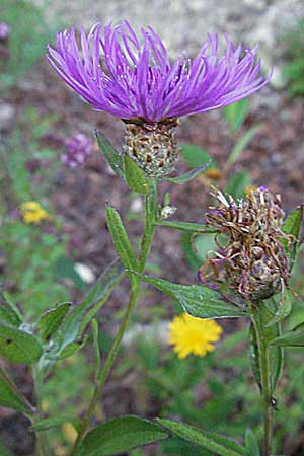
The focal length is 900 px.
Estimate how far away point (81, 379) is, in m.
0.34
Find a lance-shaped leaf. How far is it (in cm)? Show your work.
Pixel: (197, 299)
Endpoints: (138, 275), (246, 315)
Size in the image = √((246 − 138)² + (315 − 275)²) = 115 px
Real size ≈ 2.5 cm
Distance from the camera = focal length × real size ÷ size in the image = 900 × 2.5 ÷ 115 = 19.6 cm
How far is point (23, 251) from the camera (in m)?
0.35
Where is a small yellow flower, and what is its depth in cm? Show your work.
Pixel: (193, 335)
Endpoints: (169, 334), (220, 334)
Size in the image = 220 − 169 = 51 px
Real size ≈ 1.7 cm
Distance from the camera = focal length × real size ÷ size in the image = 900 × 1.7 ÷ 51 = 30.0 cm
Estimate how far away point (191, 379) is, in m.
0.30
